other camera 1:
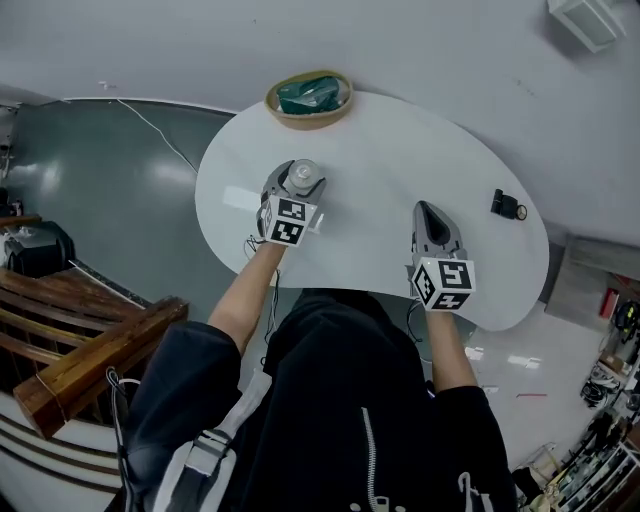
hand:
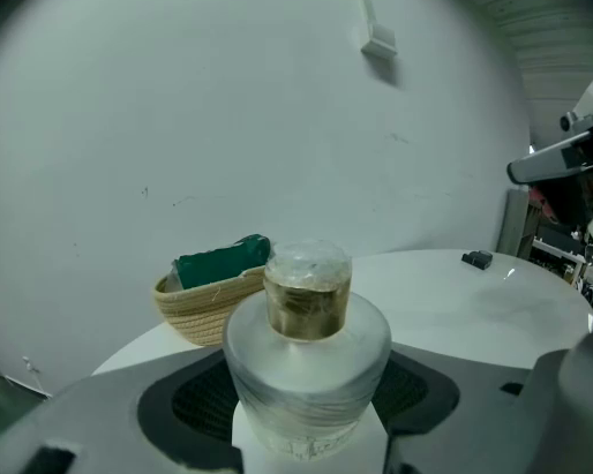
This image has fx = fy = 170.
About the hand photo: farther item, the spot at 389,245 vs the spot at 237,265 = spot at 389,245
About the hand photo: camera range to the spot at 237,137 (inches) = 12.3
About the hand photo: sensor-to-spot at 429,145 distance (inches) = 16.8
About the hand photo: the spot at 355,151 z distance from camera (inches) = 14.9
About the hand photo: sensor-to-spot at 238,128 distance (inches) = 12.1
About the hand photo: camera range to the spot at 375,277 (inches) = 13.5
